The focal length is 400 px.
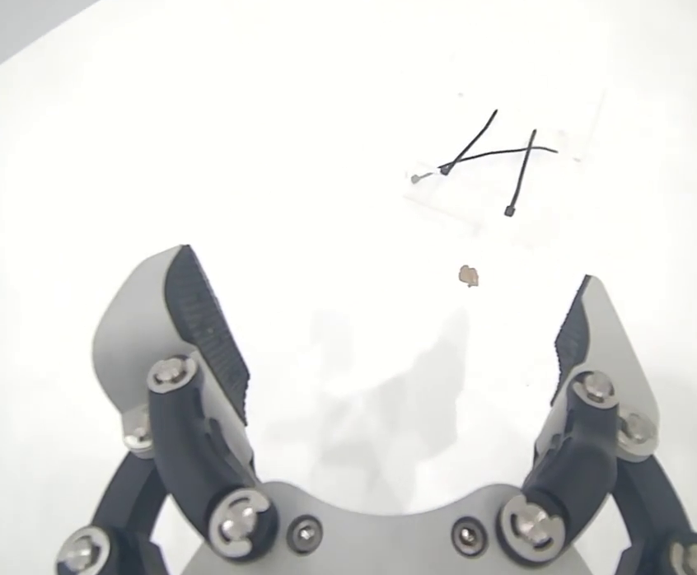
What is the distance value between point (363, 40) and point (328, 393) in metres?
0.24

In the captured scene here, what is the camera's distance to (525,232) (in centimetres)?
23.1

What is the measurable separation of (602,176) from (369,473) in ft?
0.75

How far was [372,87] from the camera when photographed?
0.858 feet

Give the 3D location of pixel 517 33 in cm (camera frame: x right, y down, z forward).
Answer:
(12.4, -18.8, 26.5)

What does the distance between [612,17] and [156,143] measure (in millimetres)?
347

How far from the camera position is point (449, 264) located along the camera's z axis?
0.23 m

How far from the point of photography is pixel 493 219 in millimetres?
234

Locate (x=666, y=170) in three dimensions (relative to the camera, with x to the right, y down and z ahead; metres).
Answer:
(0.209, -0.076, 0.233)

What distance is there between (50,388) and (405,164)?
24.1 centimetres

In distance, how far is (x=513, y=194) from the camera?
237 millimetres

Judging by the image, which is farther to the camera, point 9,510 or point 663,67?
point 663,67

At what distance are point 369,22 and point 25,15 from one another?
1457mm

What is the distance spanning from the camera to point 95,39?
0.28 meters

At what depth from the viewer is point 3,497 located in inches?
8.39

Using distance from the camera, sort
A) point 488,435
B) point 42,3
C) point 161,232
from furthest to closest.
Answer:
point 42,3, point 161,232, point 488,435

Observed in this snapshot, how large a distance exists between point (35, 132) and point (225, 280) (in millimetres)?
175

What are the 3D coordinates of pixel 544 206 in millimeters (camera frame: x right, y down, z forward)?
(122, -51, 234)

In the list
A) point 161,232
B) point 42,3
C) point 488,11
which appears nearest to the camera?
point 161,232

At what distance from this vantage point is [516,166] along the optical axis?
24.1 centimetres

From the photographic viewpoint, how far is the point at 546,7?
27.0 cm

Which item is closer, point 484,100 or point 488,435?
point 488,435

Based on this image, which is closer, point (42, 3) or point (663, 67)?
point (663, 67)
